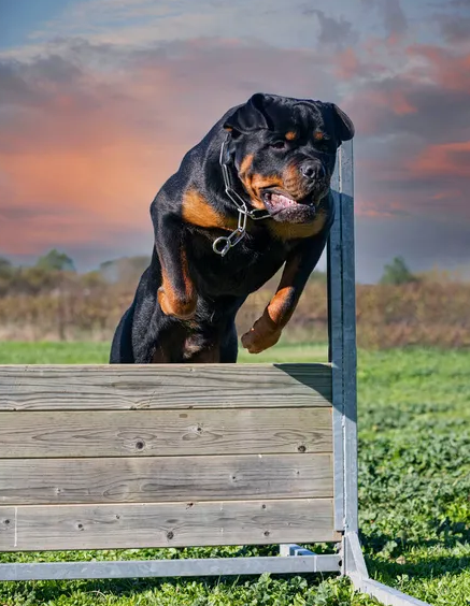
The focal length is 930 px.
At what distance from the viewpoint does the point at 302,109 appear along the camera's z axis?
410cm

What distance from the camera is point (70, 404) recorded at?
159 inches

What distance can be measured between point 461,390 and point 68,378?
1118cm

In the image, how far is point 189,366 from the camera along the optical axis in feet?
13.6

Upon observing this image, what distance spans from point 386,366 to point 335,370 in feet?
40.9

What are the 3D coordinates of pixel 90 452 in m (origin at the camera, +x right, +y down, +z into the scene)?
(-0.62, 0.65, 4.03)

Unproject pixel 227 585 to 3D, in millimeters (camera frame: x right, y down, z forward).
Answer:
(-34, 1279, 4225)

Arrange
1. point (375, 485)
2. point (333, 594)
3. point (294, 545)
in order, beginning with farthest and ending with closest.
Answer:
point (375, 485) → point (294, 545) → point (333, 594)

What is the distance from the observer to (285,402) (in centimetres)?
424

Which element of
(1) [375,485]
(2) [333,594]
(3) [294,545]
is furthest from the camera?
(1) [375,485]

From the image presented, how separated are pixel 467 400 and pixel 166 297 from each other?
9848 mm

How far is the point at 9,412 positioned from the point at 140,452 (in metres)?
0.59

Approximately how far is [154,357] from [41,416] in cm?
115

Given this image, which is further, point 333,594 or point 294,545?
point 294,545

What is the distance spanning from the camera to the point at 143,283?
517cm

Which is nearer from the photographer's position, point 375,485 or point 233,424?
point 233,424

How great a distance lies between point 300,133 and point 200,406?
128 cm

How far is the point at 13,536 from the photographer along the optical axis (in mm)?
3974

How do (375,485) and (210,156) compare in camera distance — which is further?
(375,485)

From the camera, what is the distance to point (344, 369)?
14.2ft

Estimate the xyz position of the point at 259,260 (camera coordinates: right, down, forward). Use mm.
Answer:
(117, -202, 4417)

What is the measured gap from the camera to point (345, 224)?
4.42m

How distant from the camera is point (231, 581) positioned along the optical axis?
430 cm
